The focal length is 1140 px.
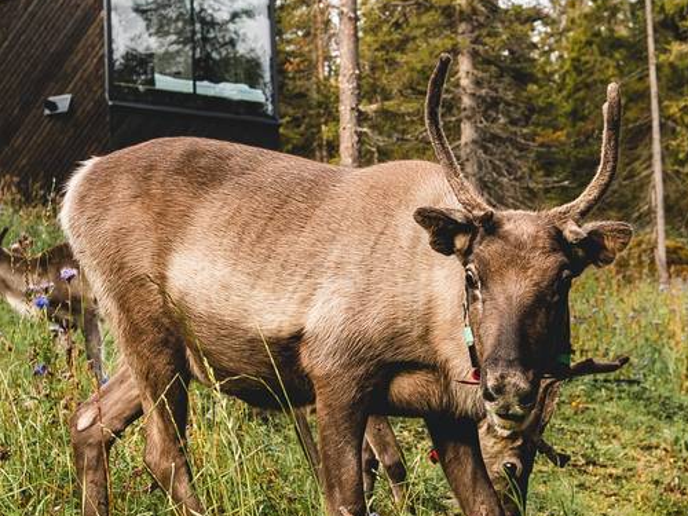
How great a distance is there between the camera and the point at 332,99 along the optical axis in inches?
1433

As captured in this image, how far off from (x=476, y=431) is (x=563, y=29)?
41.8 m

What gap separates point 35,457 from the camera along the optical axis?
16.8 ft

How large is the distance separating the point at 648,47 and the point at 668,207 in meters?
4.70

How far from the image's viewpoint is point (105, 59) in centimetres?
1950

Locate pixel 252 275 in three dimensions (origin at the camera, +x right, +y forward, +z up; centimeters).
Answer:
(-36, 442, -7)

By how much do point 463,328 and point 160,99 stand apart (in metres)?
16.8

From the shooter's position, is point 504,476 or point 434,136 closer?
point 434,136

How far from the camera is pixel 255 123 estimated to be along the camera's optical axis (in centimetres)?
2133

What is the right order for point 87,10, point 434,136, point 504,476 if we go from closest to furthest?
point 434,136 → point 504,476 → point 87,10

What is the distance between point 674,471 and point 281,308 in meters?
6.31

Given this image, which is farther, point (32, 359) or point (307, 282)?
point (32, 359)

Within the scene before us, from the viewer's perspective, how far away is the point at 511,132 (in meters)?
29.2

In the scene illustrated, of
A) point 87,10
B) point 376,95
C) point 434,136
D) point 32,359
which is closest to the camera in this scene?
point 434,136

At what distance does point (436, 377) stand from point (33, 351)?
3.67 m

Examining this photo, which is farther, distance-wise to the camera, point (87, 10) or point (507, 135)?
point (507, 135)

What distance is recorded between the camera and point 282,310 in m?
4.32

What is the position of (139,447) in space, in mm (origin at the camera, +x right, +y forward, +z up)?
(-1022, 5593, -943)

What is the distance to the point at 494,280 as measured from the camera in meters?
3.78

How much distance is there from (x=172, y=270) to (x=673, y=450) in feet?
23.5

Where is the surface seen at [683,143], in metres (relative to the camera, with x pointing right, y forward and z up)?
(7.85, 27.83, 2.69)

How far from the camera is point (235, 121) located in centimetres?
2112

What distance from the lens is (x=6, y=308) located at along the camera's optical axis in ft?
34.8
